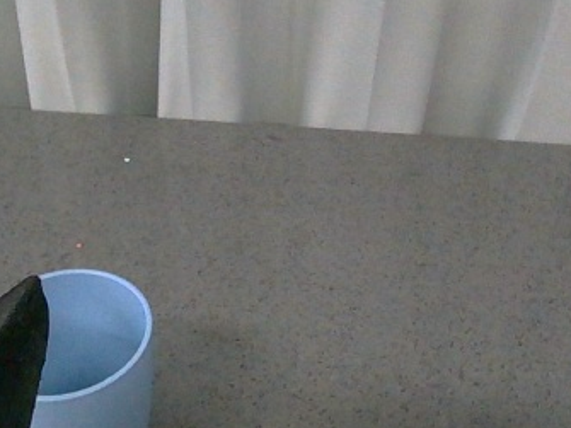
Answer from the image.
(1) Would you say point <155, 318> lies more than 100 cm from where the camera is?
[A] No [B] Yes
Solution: [A]
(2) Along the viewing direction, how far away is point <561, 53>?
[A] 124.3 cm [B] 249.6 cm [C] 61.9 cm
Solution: [C]
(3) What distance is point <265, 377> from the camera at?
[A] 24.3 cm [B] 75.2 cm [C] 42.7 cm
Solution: [C]
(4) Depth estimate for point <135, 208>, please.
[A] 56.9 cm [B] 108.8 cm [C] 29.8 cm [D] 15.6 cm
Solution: [A]
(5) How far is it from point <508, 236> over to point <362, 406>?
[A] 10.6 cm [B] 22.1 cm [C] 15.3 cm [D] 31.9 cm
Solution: [B]
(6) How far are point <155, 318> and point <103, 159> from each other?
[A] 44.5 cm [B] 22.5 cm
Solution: [B]
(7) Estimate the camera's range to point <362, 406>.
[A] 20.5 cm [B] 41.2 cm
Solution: [B]
